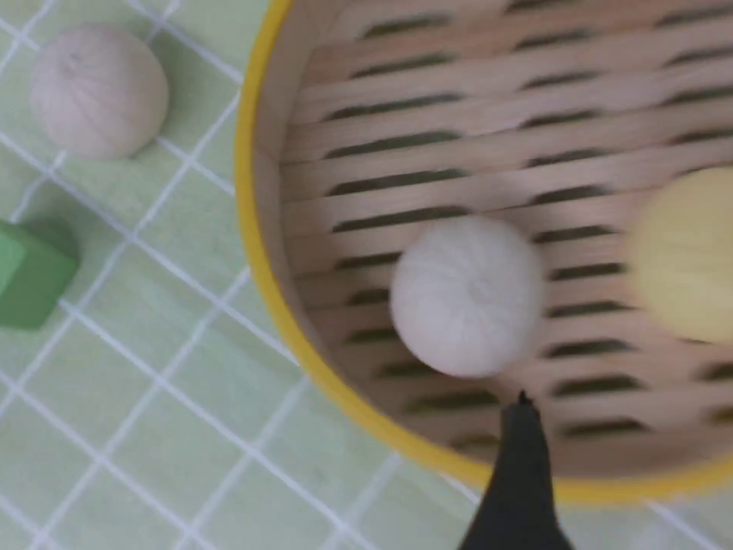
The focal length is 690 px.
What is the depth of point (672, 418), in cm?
24.3
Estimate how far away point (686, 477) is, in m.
0.21
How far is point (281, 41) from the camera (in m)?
0.23
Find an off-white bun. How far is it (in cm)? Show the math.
Position in the image: (468, 297)
Edges: (454, 376), (480, 217)
Apparent size = √((480 − 454)² + (376 − 217)²) = 161 px
Actual size ≈ 5.3 cm
Depth = focal length × actual size ÷ apparent size = 690 × 5.3 ÷ 161 = 22.7 cm
